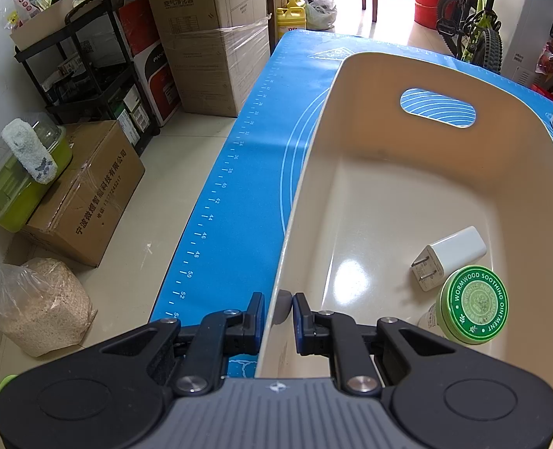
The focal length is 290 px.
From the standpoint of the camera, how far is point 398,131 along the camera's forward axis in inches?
10.43

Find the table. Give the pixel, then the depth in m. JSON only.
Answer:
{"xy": [226, 216], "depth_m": 0.271}

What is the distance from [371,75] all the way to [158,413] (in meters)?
0.27

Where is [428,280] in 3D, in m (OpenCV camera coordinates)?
(0.119, 0.043, 0.203)

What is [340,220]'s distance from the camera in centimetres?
25.6

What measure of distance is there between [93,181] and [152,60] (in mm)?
480

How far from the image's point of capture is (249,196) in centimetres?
28.1

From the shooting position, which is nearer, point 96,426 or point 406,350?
point 96,426

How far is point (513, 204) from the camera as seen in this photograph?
0.21m

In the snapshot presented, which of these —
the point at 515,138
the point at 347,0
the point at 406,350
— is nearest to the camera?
the point at 406,350

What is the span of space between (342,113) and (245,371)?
222 mm

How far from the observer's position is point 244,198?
0.28 metres

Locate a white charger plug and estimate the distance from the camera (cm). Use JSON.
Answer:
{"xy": [449, 256], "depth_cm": 18.6}

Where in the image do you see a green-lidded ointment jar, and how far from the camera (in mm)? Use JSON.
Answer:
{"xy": [474, 305], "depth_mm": 134}

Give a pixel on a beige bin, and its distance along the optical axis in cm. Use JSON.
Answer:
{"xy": [375, 194], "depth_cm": 27.0}

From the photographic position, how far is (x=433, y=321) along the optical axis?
0.530 feet

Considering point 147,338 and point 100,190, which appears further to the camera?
point 100,190

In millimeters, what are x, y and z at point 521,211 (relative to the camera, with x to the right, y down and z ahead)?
(224, -14, 196)

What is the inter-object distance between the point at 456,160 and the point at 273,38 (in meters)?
1.16

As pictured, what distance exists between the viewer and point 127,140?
791 mm

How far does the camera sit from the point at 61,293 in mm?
569
